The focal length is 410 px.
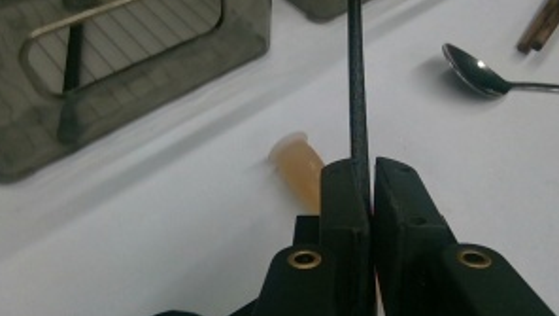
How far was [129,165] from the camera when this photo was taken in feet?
0.652

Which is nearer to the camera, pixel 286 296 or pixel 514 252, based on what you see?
pixel 286 296

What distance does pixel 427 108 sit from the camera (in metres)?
0.226

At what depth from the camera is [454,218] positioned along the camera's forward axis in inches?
7.34

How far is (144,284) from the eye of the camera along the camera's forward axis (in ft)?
0.547

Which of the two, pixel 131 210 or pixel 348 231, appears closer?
pixel 348 231

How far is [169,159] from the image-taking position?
0.659 feet

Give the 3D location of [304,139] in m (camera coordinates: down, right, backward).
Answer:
(-0.009, 0.012, -0.191)

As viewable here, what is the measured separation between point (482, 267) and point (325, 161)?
14.0 cm

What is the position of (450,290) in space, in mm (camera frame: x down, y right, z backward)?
(21, 28, -63)

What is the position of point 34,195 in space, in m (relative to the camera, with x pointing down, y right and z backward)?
(0.016, -0.104, -0.188)

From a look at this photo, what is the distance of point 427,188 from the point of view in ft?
0.642

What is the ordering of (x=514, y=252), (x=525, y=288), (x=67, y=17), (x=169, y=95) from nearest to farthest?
(x=525, y=288), (x=67, y=17), (x=514, y=252), (x=169, y=95)

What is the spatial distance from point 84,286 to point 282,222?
8.1 centimetres

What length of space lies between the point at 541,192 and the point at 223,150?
16.3 cm

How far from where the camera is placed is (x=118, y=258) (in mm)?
173

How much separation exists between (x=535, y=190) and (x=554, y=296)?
0.055m

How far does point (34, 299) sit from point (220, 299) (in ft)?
0.223

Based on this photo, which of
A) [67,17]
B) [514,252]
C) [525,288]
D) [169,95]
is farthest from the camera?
[169,95]

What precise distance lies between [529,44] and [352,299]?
25.0 cm

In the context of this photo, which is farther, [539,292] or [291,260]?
[539,292]

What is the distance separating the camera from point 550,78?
0.801 ft

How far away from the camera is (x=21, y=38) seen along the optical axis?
0.151 meters
